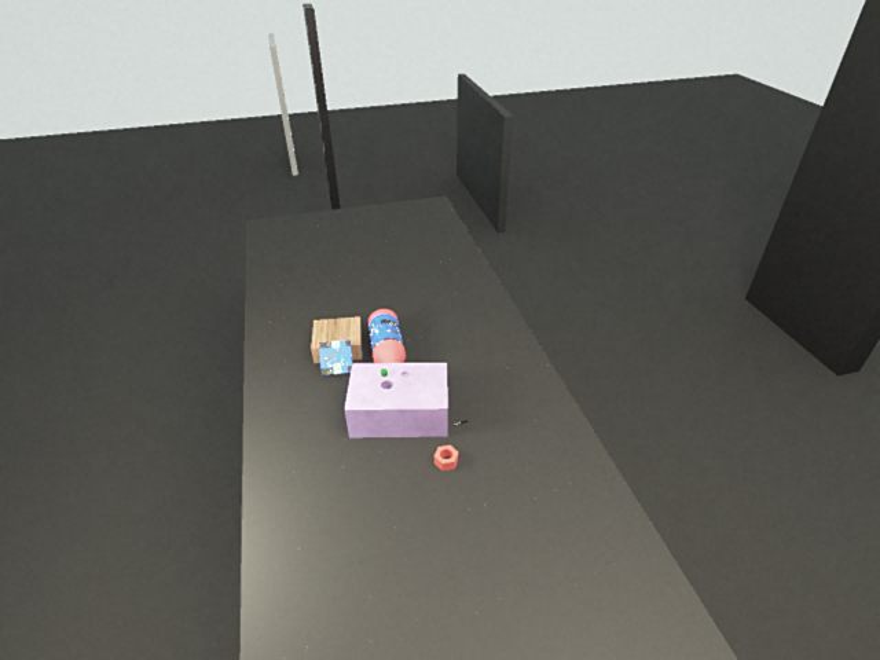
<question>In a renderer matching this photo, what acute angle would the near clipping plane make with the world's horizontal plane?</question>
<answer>approximately 52°</answer>
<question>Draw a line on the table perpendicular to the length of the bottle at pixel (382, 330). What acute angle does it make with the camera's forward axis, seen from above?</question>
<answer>approximately 79°</answer>
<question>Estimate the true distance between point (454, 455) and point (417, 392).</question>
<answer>approximately 5.5 inches</answer>
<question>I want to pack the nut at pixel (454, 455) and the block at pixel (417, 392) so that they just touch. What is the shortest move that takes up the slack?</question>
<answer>approximately 1.5 inches</answer>
